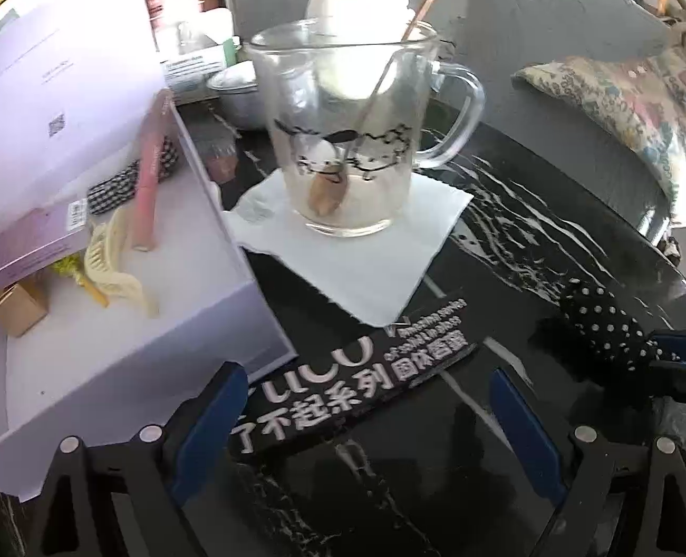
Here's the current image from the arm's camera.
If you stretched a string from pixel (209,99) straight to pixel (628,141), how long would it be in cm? 48.4
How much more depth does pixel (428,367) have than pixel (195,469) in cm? 4.6
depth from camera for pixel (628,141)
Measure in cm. 20.5
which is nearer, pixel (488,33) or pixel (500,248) pixel (500,248)
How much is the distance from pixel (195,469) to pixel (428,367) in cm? 8.9
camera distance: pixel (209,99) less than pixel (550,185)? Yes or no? no
